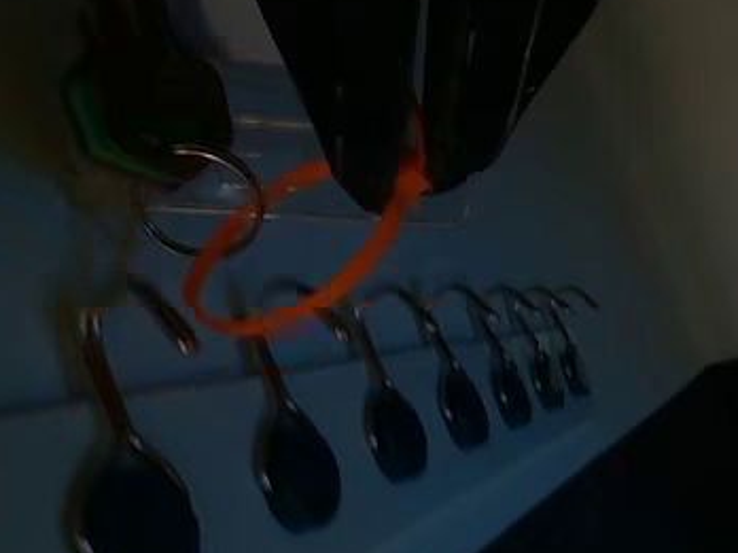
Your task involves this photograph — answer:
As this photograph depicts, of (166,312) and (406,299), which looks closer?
(166,312)

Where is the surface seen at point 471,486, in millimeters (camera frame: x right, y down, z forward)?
(27, 56, 225)

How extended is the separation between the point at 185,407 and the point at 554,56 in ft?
0.26

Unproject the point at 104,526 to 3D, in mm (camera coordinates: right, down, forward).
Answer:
(-34, 32, 106)

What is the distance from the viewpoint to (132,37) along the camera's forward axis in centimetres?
12.2

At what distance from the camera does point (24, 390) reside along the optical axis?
0.11m

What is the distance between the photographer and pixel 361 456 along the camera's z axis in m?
0.18

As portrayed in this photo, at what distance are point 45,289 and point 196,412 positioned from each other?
0.03 metres

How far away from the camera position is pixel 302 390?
16.4cm

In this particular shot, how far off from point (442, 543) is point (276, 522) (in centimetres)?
6.9

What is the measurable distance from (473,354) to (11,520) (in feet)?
0.57

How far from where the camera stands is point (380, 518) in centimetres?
17.7

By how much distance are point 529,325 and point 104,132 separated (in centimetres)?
22.2

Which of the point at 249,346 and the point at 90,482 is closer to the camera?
the point at 90,482

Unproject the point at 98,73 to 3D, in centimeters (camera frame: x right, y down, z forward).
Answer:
(-3.8, -2.9, 11.8)

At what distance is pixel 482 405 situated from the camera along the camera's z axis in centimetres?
24.9

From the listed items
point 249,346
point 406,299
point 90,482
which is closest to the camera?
point 90,482

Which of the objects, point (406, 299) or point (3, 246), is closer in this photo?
point (3, 246)

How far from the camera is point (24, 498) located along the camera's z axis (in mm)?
100

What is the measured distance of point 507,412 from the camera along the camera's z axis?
10.48 inches

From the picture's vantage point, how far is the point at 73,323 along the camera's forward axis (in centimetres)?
11.8

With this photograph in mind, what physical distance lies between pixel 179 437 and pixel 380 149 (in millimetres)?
60

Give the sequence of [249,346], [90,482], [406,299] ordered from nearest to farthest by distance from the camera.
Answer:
[90,482]
[249,346]
[406,299]
